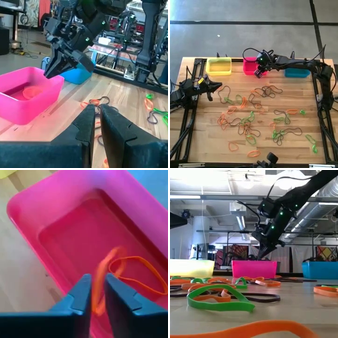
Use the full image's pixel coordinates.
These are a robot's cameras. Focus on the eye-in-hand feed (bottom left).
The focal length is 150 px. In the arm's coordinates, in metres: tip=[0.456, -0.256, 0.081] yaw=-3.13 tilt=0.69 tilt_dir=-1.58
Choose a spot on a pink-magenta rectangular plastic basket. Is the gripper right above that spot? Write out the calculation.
Pink-magenta rectangular plastic basket: at (49, 212)
Going straight down, the gripper lands at: (93, 290)
Offset right in the image: about -0.055 m
Offset up in the image: about 0.094 m
Image right, in the arm's axes = (cos(yaw), sin(yaw)) = (cos(-3.13), sin(-3.13)) = (-1.000, -0.012)
Image up, in the arm's axes = (-sin(yaw), cos(yaw)) = (0.012, -1.000)
Move = offset right * image right + offset up * image up = -0.055 * (-1.000, -0.012) + 0.094 * (0.012, -1.000) = (0.056, -0.093) m
Goal = tip + move = (0.456, -0.256) + (0.056, -0.093) = (0.512, -0.349) m
Length of the move = sqrt(0.056^2 + (-0.093)^2) = 0.109 m
Lined up (within 0.02 m)? 0.109 >= 0.02, so no
